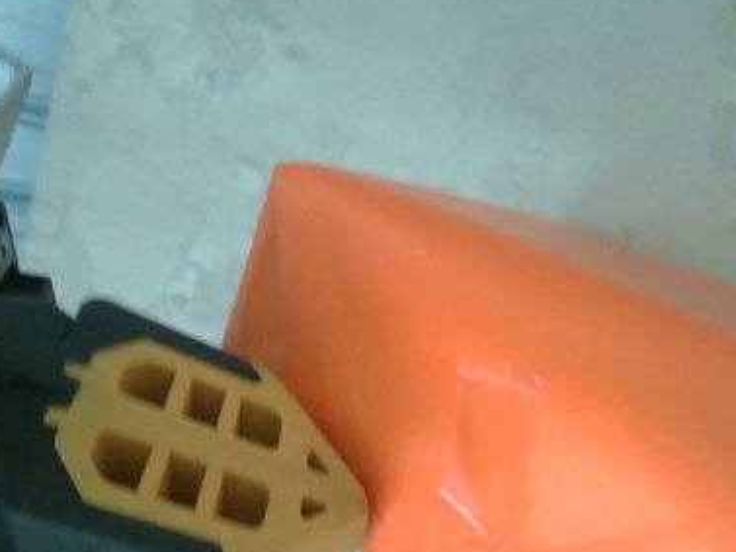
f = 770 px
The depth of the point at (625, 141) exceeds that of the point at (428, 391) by 0.142 m.
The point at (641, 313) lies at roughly 0.129 m from the camera.
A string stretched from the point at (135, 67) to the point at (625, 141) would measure 0.350 m.
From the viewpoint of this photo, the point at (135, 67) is 0.518 m away.
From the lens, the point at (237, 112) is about 0.442 m away.
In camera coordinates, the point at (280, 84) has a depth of 0.419 m.
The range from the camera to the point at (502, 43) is 0.328 m.
